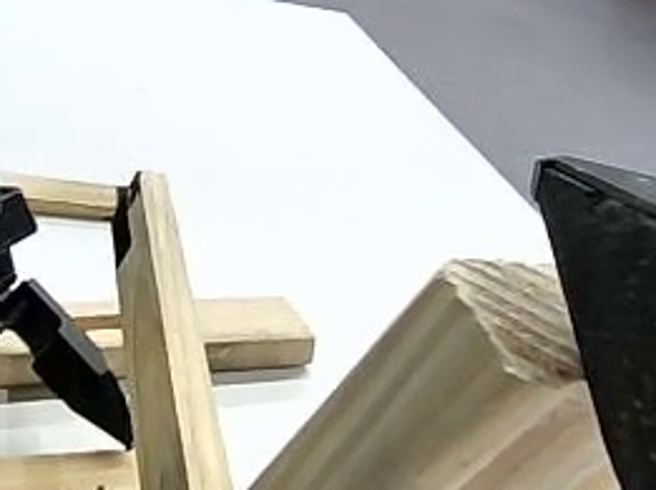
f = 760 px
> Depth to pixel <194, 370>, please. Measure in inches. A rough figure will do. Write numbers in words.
Eleven inches
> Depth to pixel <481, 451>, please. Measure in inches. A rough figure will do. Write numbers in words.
Four inches
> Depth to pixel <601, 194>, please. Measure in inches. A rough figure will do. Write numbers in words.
Four inches
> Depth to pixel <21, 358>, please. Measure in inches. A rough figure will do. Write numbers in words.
Twelve inches
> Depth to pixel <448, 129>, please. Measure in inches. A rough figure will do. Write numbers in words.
Twenty-seven inches
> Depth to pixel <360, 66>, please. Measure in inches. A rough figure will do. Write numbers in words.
Twenty-nine inches
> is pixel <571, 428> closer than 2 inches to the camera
Nope
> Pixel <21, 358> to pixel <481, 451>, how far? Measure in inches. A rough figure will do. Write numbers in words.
Ten inches
